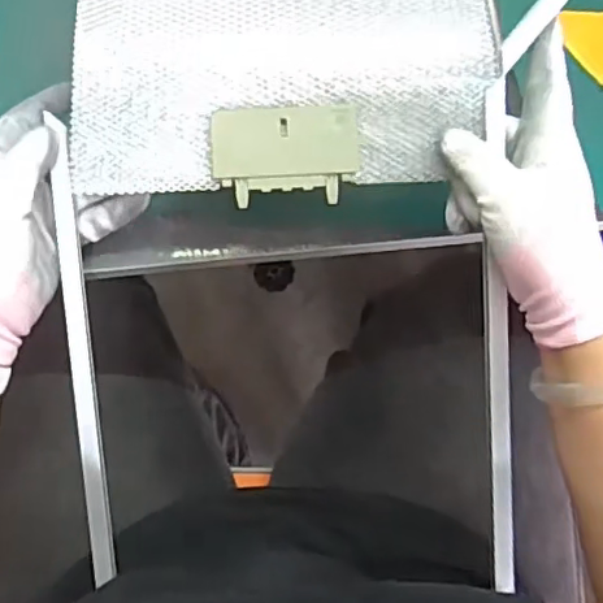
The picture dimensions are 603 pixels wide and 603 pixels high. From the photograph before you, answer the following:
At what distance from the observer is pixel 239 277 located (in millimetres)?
1193

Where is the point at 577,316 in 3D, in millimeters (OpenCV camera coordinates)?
(142, 6, 399)

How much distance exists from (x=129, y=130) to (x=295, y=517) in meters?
0.323

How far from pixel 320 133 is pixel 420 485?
33.1 cm

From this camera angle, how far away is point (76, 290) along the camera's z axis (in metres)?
0.442

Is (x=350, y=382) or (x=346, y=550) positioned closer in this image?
(x=346, y=550)

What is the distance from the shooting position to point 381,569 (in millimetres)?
569

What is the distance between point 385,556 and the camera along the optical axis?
572 millimetres

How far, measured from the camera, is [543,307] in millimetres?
411

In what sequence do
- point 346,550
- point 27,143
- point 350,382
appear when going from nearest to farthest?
point 27,143 → point 346,550 → point 350,382

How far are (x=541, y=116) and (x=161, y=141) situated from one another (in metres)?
0.214

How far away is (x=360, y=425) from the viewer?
2.147 feet

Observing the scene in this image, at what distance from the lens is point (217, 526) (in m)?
0.573

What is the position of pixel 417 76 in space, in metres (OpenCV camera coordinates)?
(0.068, -0.134, 0.432)

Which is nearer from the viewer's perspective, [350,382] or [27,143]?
[27,143]

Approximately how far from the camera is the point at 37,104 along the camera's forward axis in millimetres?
418

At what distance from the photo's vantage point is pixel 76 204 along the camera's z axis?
0.439m

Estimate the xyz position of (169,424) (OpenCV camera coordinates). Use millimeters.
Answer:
(-110, 99, 613)

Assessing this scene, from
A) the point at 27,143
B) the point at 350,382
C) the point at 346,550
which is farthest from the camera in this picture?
the point at 350,382

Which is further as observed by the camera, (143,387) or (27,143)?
(143,387)

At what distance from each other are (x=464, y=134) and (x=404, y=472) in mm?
315

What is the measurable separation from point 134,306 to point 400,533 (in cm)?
30.1

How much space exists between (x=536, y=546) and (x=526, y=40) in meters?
0.379
